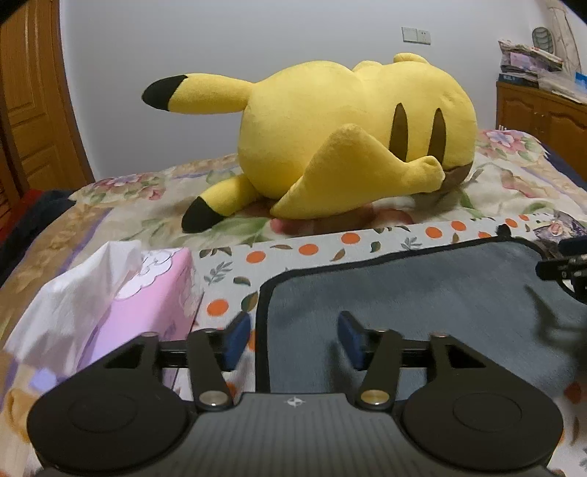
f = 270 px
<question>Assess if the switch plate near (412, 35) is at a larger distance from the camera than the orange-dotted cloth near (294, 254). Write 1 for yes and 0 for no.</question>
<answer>1</answer>
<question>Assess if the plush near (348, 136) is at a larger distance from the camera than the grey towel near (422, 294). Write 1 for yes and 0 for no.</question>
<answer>1</answer>
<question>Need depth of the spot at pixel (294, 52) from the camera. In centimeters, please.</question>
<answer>110.1 cm.</answer>
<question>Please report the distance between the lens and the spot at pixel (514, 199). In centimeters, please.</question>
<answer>38.0 cm.</answer>
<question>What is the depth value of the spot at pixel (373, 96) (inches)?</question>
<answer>13.1 in.</answer>
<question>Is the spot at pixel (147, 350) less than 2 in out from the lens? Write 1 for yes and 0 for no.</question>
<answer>0</answer>
